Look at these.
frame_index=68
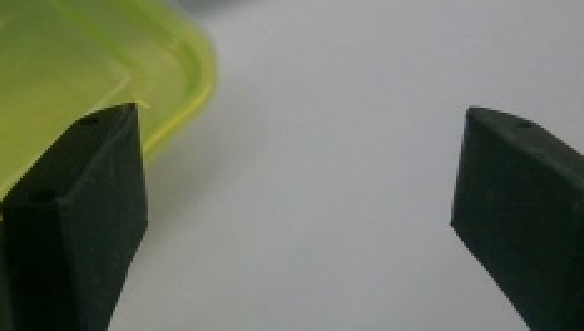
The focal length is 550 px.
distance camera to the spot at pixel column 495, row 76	0.277 meters
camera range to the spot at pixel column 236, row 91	0.237 meters
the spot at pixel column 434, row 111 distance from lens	0.260 meters
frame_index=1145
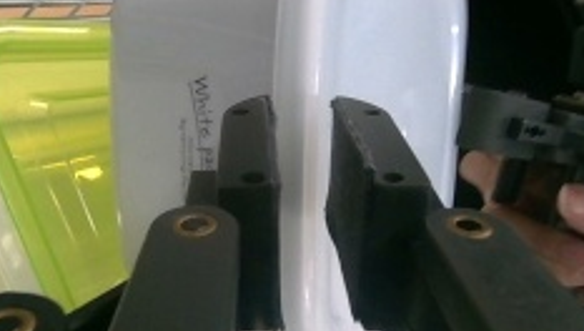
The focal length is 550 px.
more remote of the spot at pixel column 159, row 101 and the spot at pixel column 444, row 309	the spot at pixel column 159, row 101
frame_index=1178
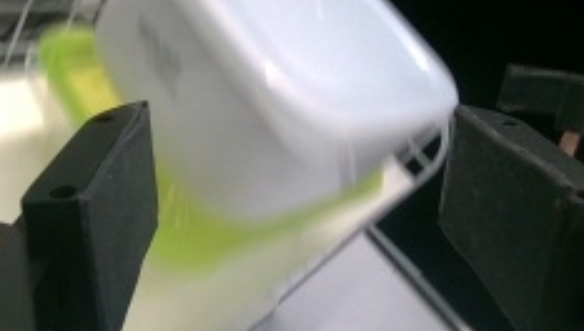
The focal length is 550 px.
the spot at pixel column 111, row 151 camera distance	0.088 meters
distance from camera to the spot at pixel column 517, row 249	0.090 meters
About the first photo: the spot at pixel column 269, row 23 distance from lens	0.255 meters
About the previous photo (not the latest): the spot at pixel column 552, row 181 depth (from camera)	0.263 meters
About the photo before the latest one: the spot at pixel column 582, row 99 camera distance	0.284 meters
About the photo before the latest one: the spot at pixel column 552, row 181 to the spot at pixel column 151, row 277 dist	0.244 meters
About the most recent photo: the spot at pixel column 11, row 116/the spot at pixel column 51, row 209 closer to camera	the spot at pixel column 51, row 209
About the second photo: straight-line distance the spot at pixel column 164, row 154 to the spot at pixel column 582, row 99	0.228 meters
